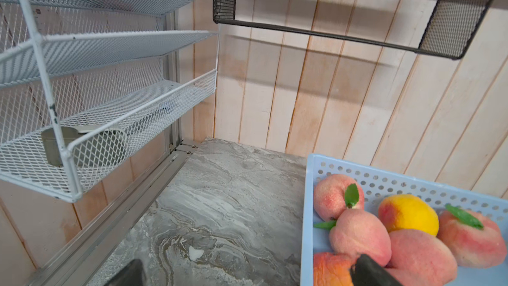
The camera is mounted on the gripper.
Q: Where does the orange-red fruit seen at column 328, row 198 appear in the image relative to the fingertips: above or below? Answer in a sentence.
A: In the image, the orange-red fruit seen at column 328, row 198 is above the fingertips.
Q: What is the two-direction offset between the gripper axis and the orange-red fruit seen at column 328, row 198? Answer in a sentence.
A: Aligning the claw with the orange-red fruit seen at column 328, row 198 in the gripper's frame takes 115 mm right and 120 mm down.
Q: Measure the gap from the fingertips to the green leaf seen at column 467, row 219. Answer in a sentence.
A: The distance separating the green leaf seen at column 467, row 219 from the fingertips is 359 mm.
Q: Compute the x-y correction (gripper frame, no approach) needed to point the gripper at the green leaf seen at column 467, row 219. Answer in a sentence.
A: To center the green leaf seen at column 467, row 219 on the tool axis, the gripper moves 298 mm right and 129 mm down.
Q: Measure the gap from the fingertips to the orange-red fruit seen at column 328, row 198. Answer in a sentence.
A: The distance separating the orange-red fruit seen at column 328, row 198 from the fingertips is 247 mm.
